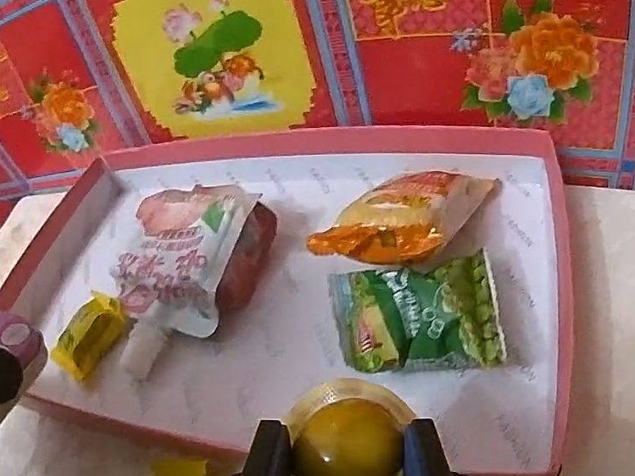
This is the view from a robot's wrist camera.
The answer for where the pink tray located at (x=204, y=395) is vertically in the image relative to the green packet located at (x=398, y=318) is down.
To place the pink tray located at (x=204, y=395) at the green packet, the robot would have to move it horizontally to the right in the image.
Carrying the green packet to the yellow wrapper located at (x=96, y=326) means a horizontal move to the left in the frame.
